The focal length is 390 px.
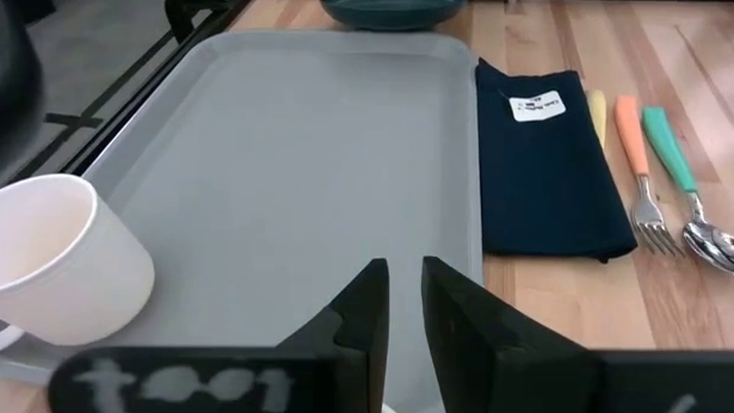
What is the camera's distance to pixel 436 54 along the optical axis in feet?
1.549

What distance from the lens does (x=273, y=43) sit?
20.16 inches

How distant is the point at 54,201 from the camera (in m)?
0.248

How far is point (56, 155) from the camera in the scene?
1.698m

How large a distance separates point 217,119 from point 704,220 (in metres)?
0.464

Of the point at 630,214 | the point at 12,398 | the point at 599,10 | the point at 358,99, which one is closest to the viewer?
the point at 12,398

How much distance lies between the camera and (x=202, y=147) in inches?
15.67

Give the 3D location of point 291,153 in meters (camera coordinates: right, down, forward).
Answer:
(-0.075, -0.053, 0.385)

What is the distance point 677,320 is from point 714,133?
0.745 feet

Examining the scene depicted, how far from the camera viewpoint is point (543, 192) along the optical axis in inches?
12.69

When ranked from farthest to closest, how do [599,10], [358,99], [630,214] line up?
[599,10], [358,99], [630,214]

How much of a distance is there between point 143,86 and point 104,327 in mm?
307

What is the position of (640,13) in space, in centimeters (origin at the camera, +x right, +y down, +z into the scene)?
(38.1, -26.9, 52.8)

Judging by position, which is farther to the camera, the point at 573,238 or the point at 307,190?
the point at 307,190

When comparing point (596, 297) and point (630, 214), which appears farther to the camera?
point (630, 214)

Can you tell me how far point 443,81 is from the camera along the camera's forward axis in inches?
17.32

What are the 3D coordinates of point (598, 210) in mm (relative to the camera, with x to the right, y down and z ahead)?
(184, 3, 302)

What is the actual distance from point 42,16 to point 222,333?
3455mm

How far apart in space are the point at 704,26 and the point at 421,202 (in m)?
0.485

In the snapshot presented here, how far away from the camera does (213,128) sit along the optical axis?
0.417 m

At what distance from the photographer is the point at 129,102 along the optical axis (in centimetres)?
43.1

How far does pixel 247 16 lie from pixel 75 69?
2203 mm

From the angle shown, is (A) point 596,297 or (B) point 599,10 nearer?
(A) point 596,297
